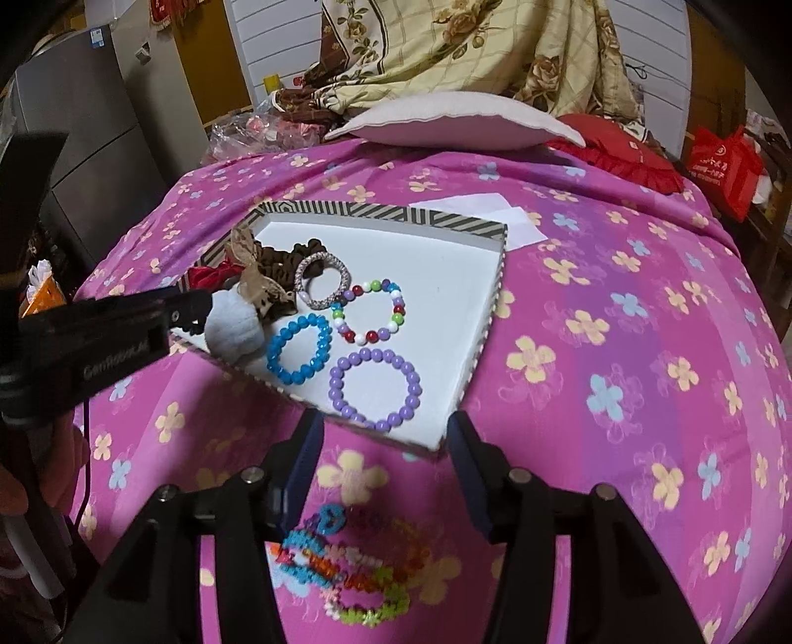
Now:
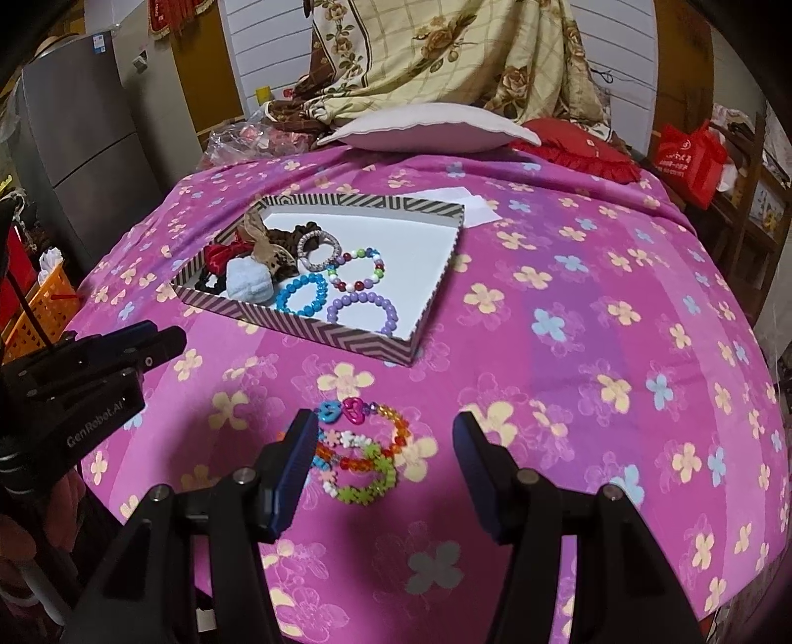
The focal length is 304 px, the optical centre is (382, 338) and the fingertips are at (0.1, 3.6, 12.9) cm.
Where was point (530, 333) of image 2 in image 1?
[585, 412]
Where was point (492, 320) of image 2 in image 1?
[541, 393]
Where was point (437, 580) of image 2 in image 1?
out of view
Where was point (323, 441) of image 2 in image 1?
[325, 557]
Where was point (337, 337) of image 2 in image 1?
[341, 423]
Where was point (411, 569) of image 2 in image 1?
out of view
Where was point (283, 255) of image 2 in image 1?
[275, 291]
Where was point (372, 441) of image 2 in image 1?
[383, 564]
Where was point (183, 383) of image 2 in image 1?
[165, 446]
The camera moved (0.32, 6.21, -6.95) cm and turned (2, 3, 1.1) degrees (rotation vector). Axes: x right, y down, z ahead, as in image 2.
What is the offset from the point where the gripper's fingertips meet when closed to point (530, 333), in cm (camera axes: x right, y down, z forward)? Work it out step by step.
In image 1: (585, 412)
Lens distortion: too large to triangulate
Estimated depth ≈ 25.6 cm
Right of the camera ≈ 13.7 cm
Down from the camera ≈ -0.5 cm
From the fingertips = (right, down, depth) − fingertips = (13.7, -0.5, 25.6) − (0.1, 3.6, 12.9) = (13.6, -4.1, 12.7) cm
Between the fingers? no
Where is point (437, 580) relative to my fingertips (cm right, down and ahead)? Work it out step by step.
In image 1: out of view, so can't triangulate
Estimated depth ≈ 14.4 cm
Right of the camera ≈ 3.5 cm
Down from the camera ≈ 15.2 cm
From the fingertips = (right, down, depth) − fingertips = (3.5, 15.2, 14.4) − (0.1, 3.6, 12.9) = (3.4, 11.6, 1.5) cm
Between the fingers? no
